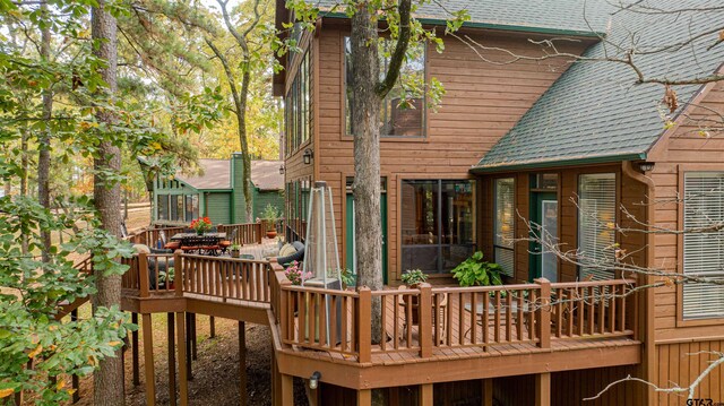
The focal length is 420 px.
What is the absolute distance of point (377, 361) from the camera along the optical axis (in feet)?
15.7

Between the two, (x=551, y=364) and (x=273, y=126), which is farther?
(x=273, y=126)

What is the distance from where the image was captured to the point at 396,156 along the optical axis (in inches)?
334

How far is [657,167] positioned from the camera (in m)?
5.30

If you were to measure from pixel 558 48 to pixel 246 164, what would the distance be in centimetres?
1186

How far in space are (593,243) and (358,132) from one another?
3.84 metres

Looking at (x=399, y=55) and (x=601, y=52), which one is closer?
(x=399, y=55)

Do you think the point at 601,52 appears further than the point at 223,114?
Yes

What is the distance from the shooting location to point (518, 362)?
5086mm

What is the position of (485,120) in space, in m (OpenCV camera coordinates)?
(2.59, -1.73, 8.88)

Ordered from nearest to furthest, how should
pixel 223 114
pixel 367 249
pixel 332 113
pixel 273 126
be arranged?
1. pixel 223 114
2. pixel 367 249
3. pixel 332 113
4. pixel 273 126

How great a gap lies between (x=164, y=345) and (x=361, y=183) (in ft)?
35.1

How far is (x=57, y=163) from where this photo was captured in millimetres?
14297

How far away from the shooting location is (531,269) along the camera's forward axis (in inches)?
302

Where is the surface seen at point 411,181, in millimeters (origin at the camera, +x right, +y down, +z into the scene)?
(997, -435, 8594)

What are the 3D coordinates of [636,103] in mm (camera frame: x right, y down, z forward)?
(3993, -1449, 6176)

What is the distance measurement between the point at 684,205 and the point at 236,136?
2333 centimetres

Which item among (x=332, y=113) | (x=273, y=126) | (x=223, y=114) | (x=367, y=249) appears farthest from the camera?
(x=273, y=126)

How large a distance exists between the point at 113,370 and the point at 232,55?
17251mm

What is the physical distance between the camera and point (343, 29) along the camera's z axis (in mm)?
8109

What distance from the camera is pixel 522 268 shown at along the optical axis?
784cm

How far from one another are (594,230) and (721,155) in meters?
1.75

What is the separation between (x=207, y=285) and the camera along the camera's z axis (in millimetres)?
7723
